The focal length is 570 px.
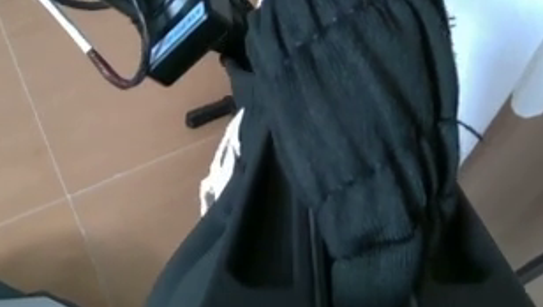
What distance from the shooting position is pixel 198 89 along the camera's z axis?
5.210ft

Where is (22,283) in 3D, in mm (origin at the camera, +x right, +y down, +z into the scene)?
(-542, 282, 1277)

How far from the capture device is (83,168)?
1.431 metres

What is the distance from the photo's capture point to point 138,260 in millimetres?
1336

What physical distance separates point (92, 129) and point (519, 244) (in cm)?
105.9

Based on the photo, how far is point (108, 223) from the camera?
1.370 metres

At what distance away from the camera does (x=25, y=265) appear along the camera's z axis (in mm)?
1298

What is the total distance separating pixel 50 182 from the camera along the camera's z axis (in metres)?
1.401

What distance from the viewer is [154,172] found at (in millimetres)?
1449

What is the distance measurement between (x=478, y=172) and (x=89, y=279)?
883mm

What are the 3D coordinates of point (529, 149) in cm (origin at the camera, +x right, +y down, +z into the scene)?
(48.9, -0.9, 105.6)

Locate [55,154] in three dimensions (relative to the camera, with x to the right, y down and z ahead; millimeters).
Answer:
(-532, 1, 1436)

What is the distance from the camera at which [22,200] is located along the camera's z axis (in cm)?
136.9

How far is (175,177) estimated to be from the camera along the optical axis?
144.8 cm

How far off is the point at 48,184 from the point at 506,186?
104.9 centimetres
